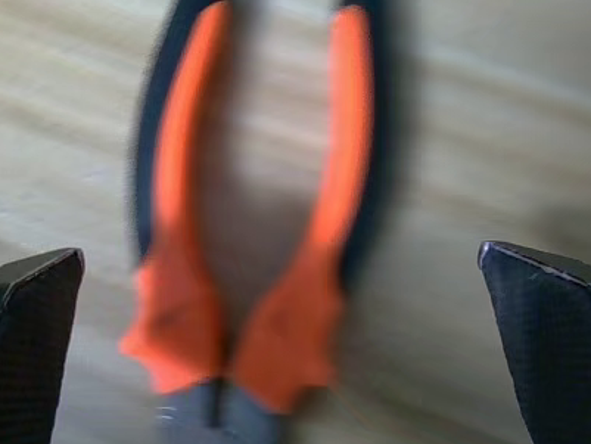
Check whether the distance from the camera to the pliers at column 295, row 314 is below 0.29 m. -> yes
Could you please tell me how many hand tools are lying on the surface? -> Just one.
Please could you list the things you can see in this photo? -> I can see a pair of orange and black pliers, a pale wood-like surface and two dark gripper fingers.
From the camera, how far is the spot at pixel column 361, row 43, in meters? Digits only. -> 0.132
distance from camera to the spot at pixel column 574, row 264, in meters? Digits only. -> 0.089
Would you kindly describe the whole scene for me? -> A pair of pliers with orange and black handles lies on a pale, streaked surface that looks like wood. The handles point towards the top of the image, and the view is rather blurry. A dark gripper finger shows at each side.
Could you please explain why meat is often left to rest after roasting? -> Resting lets the juices settle back through the meat, so less is lost when it is carved.
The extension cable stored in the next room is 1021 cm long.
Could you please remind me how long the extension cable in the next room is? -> 1021 cm.
